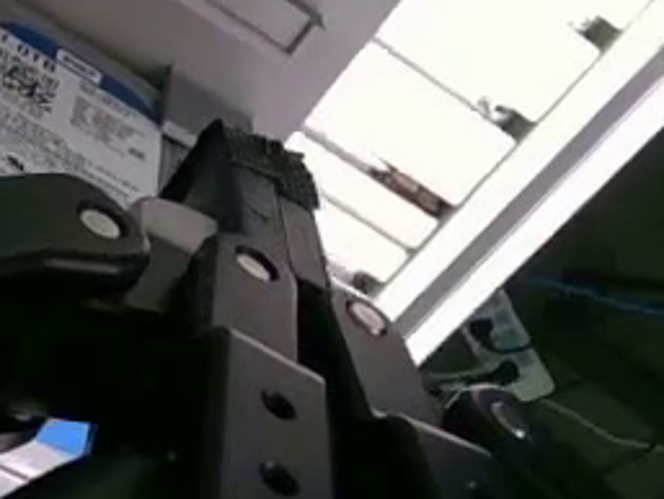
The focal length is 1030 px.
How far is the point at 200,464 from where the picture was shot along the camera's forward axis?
0.081 metres

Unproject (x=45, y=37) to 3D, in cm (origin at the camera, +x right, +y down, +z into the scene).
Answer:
(-8.6, -6.4, 29.9)

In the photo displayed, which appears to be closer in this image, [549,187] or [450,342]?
[549,187]

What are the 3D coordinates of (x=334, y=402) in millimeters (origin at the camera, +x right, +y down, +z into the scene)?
(0, 17, 114)

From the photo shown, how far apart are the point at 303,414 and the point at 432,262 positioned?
0.980 feet

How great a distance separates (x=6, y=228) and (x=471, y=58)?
26.8 centimetres

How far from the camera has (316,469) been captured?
0.288 feet

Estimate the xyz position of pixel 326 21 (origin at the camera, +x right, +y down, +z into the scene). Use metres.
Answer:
(-0.002, -0.071, 0.325)

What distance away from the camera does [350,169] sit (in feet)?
1.199

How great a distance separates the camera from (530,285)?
1375mm

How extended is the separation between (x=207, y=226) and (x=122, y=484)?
0.056m

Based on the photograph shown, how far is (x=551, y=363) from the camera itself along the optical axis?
1.456 meters

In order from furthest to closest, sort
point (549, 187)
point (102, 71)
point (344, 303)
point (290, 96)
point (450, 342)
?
point (450, 342)
point (549, 187)
point (290, 96)
point (102, 71)
point (344, 303)

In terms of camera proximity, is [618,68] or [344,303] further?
[618,68]

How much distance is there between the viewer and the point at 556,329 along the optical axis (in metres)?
1.423

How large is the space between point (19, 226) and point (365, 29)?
0.242 meters

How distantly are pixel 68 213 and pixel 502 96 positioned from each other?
0.267 m

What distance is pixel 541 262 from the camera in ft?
4.463

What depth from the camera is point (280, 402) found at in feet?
0.312

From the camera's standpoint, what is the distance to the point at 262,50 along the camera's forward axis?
0.318 m

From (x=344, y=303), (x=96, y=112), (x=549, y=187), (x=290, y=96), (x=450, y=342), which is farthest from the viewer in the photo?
(x=450, y=342)

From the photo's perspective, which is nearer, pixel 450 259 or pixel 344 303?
pixel 344 303

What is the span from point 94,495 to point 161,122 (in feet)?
0.756
